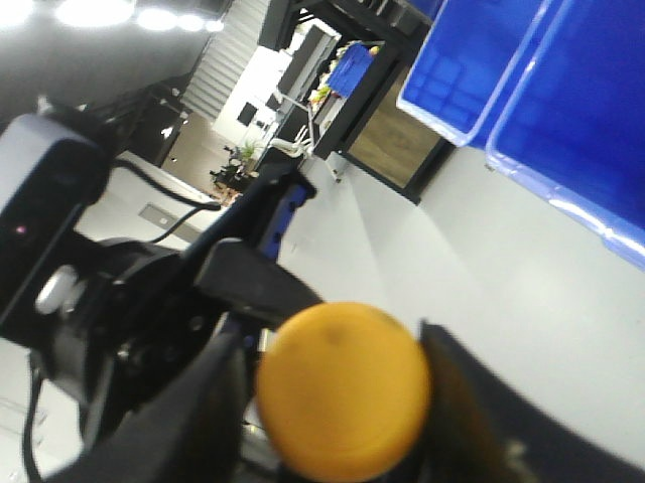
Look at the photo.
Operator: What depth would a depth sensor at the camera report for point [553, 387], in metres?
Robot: 1.27 meters
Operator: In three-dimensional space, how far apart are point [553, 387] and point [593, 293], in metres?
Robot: 0.26 meters
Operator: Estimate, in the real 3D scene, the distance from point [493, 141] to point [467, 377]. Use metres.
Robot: 0.42 meters
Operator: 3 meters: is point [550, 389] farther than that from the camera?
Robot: no
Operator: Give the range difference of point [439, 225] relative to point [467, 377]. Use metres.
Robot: 2.28 meters
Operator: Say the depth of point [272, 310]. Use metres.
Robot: 0.16 meters
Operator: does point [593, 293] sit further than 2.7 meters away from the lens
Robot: no
